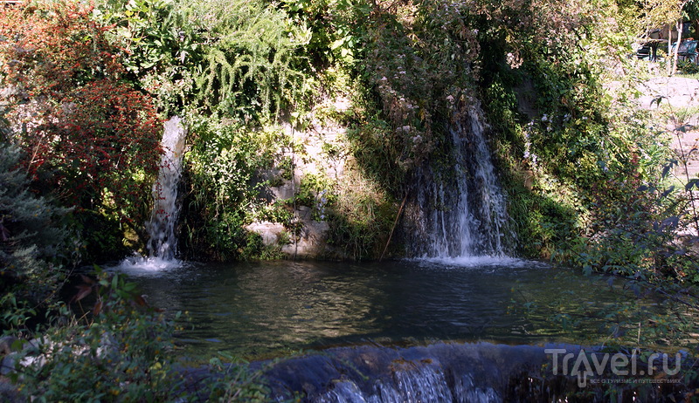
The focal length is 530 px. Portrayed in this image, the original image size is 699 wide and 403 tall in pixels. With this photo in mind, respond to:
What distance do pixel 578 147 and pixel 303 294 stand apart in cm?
597

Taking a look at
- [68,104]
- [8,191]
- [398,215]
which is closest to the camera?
[8,191]

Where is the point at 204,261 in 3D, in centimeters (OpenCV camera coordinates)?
(-223, 92, 817)

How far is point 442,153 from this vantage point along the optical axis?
9055 mm

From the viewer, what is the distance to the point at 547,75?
10125 millimetres

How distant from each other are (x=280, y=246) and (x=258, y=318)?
3.24 m

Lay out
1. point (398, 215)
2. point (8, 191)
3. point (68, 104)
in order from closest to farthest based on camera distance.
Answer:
point (8, 191) → point (68, 104) → point (398, 215)

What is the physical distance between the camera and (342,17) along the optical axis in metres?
9.52

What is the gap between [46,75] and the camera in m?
7.68

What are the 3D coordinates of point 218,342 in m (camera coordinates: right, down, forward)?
(-1.12, 1.20, 4.51)

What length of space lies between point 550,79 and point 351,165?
4298 millimetres

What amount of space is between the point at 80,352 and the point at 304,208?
5.73m

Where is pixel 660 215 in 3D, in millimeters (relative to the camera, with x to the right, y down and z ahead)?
(2584, 120, 4414)

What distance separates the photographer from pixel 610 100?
9.96m

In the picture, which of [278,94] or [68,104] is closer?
[68,104]

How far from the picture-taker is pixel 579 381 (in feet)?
13.2

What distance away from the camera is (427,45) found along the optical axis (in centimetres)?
919

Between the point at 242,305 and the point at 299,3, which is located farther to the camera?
the point at 299,3

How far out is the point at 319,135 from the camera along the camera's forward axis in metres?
9.31

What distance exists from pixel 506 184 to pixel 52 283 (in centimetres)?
722

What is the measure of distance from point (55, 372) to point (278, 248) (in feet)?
18.8

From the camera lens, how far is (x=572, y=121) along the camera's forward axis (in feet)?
32.0

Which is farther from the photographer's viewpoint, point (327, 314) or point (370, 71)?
point (370, 71)
